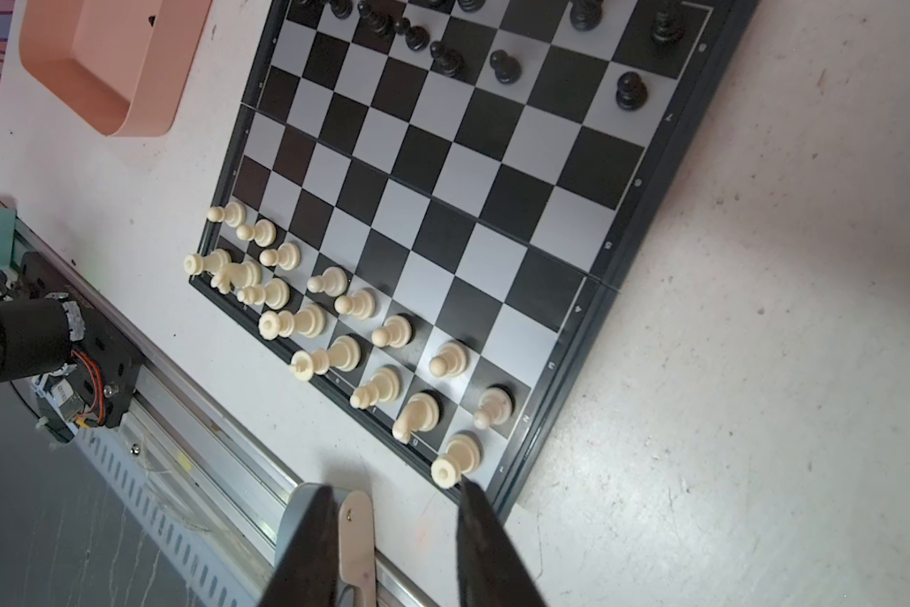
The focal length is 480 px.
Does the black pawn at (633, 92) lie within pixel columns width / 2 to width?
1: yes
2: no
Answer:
1
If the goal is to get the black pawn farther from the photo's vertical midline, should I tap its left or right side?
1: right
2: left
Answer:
2
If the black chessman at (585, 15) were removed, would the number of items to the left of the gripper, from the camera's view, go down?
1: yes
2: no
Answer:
2
